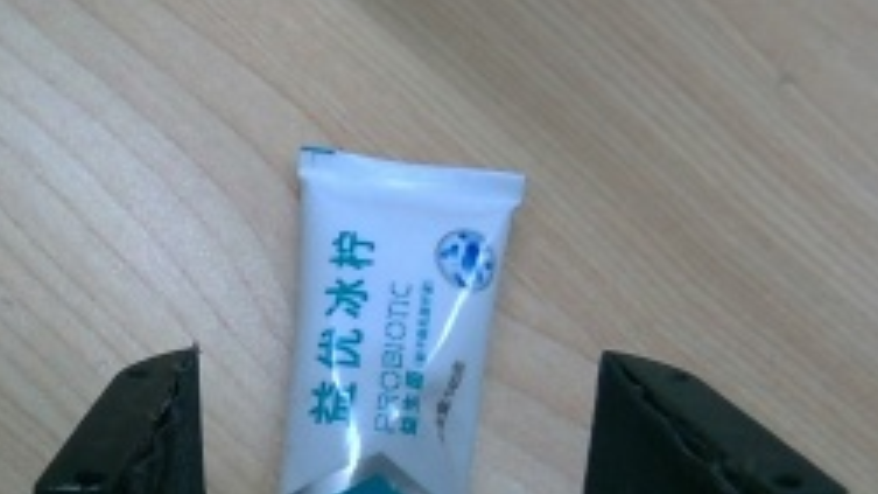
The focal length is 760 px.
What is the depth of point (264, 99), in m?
0.17
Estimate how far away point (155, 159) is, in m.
0.16
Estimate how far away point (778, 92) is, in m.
0.17
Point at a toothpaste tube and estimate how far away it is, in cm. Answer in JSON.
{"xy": [400, 222], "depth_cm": 14.8}
